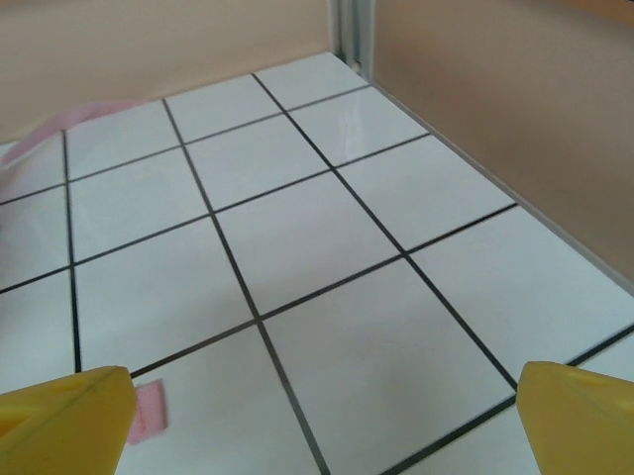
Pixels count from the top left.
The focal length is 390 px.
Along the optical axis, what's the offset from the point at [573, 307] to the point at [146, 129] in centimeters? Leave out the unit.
15.7
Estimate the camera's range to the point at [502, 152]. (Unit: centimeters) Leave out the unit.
32.6
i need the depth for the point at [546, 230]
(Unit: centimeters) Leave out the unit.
25.3
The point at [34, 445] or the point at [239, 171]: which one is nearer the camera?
point at [34, 445]
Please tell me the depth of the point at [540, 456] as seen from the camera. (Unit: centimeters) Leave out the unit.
8.5
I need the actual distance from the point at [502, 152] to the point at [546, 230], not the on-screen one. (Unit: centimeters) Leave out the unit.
9.9
